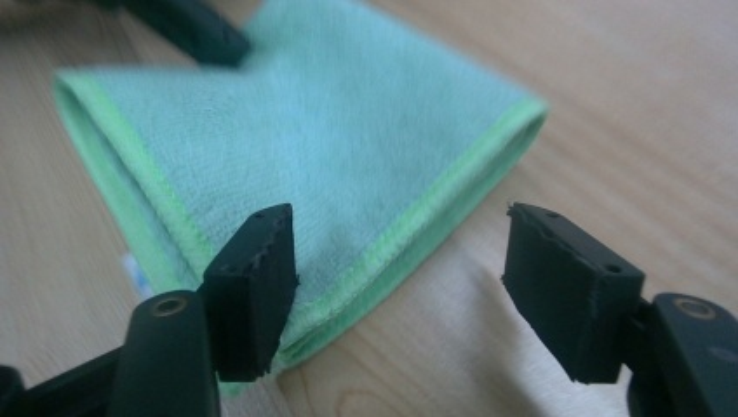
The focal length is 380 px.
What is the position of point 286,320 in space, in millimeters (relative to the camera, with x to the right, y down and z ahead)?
(-19, 26, 88)

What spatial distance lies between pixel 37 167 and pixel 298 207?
135 mm

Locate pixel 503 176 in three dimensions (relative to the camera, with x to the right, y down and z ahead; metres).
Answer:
(0.049, -0.011, 0.136)

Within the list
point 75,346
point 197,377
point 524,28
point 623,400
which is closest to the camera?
point 197,377

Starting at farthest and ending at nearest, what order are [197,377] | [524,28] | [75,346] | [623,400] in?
[524,28], [75,346], [623,400], [197,377]

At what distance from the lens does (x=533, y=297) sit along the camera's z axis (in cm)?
8.4

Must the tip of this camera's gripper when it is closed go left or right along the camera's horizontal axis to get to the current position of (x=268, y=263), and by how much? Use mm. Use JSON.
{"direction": "left", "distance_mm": 28}

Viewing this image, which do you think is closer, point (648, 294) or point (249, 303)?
point (249, 303)

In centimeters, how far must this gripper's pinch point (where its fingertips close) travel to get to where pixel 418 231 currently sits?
0.7

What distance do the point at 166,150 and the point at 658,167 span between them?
164 millimetres

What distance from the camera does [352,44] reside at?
0.475ft

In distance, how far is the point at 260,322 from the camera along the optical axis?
7.0 centimetres

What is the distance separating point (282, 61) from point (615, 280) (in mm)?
139

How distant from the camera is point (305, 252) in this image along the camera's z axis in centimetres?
10.1

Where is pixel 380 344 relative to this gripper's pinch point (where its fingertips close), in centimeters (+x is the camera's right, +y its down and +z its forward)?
(-0.5, 3.5, 0.3)

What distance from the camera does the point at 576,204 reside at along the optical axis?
130 millimetres

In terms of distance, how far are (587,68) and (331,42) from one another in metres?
0.107

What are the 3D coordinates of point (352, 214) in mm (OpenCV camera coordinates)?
(-4, 2, 107)

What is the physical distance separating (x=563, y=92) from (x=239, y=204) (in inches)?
5.21

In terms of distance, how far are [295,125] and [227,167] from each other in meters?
0.030

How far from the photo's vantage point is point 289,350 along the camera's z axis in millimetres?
110

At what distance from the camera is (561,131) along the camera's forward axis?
144 millimetres

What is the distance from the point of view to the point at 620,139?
0.140 m

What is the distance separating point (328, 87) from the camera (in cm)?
13.9

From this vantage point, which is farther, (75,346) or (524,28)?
(524,28)

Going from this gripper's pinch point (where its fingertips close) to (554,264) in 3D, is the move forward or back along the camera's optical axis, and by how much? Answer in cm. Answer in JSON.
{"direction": "back", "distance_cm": 3.5}

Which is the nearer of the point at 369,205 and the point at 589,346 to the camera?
the point at 589,346
